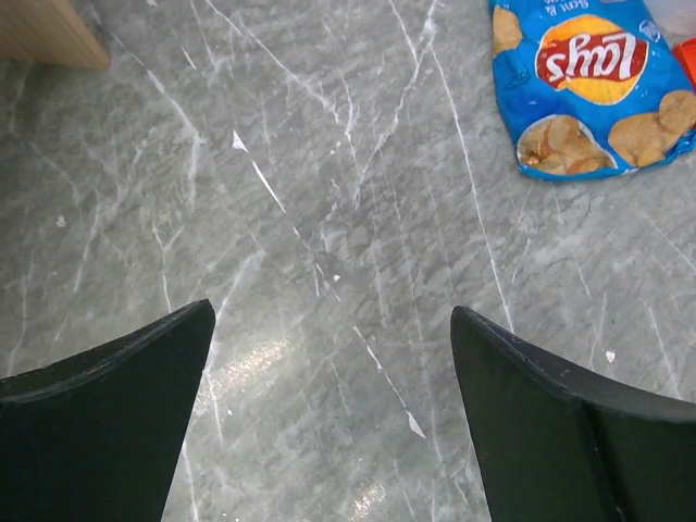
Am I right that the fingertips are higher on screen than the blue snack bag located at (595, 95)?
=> no
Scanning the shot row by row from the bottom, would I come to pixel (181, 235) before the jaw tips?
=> no
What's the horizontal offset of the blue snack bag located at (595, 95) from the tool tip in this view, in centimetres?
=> right 23.4
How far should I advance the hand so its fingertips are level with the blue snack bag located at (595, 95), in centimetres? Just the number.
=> 29.3
